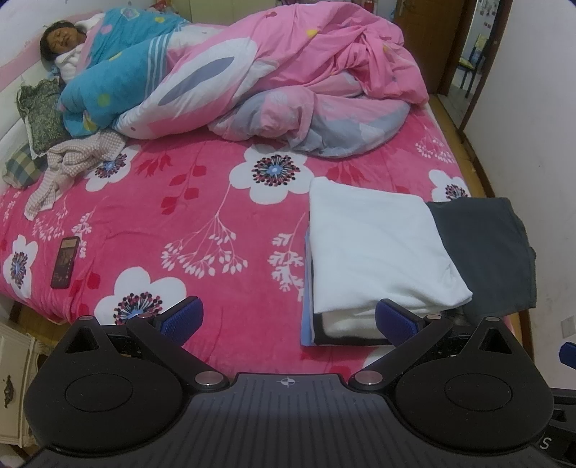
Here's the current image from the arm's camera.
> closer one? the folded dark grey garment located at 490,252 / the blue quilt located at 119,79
the folded dark grey garment
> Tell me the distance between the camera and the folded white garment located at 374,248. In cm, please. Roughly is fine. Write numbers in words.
forty-two centimetres
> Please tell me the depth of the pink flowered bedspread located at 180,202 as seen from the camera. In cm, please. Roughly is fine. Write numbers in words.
sixty-nine centimetres
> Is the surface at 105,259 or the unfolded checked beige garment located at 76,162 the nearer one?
the surface at 105,259
